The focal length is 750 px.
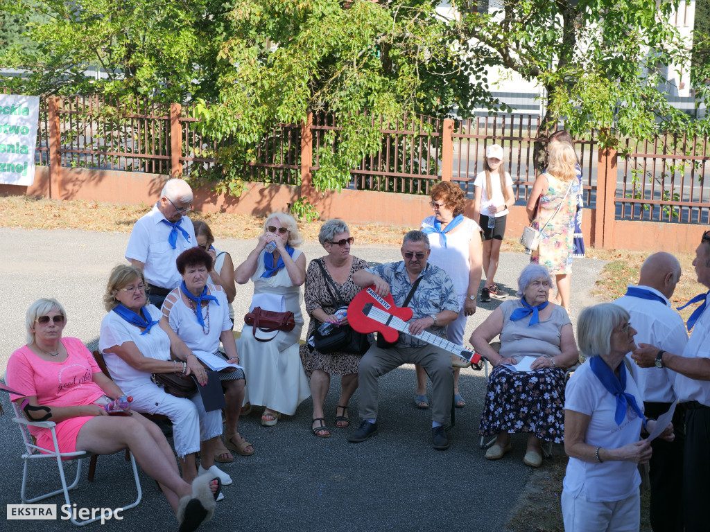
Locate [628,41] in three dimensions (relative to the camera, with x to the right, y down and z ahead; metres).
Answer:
(3.96, -3.25, 10.93)

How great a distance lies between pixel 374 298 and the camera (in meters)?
5.54

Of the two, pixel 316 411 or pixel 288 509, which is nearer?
pixel 288 509

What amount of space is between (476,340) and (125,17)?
11.6 metres

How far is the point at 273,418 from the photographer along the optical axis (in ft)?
18.6

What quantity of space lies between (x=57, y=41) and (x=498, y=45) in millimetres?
8548

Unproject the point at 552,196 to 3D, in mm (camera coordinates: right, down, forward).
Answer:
(1988, -702, 7605)

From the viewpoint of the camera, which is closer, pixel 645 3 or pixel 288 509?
pixel 288 509

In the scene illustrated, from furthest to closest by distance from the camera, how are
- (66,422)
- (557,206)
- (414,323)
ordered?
(557,206) > (414,323) > (66,422)

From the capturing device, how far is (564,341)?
523 cm

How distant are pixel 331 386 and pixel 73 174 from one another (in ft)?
34.9

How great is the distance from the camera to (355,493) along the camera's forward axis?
4629mm

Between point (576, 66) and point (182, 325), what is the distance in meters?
8.81

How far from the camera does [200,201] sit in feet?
46.5

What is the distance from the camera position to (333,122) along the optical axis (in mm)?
13008

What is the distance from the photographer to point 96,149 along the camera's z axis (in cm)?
1534

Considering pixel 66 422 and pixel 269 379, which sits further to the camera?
pixel 269 379

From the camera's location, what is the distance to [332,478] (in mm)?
4836

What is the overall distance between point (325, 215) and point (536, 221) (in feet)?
20.4

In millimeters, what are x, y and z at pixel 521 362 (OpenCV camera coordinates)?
(1136, 662, 5164)

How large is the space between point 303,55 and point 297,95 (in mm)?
654

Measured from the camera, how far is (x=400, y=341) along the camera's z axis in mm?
5586

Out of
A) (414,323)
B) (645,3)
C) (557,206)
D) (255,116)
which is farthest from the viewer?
(255,116)
